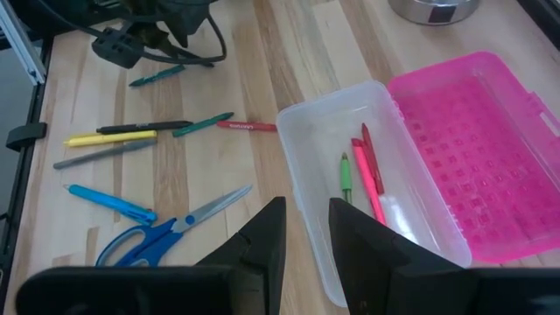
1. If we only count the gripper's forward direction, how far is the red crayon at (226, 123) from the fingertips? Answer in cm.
27.3 centimeters
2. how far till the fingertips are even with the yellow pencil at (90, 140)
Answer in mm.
282 millimeters
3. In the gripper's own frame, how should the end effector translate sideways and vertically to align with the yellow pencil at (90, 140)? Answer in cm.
Left 27.7 centimeters and down 5.6 centimeters
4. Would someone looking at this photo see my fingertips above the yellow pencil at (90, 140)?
No
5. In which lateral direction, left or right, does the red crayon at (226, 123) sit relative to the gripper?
Left
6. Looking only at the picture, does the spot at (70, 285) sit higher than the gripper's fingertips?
No
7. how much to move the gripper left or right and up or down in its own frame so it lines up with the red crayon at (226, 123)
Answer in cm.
Left 8.4 centimeters and down 3.1 centimeters
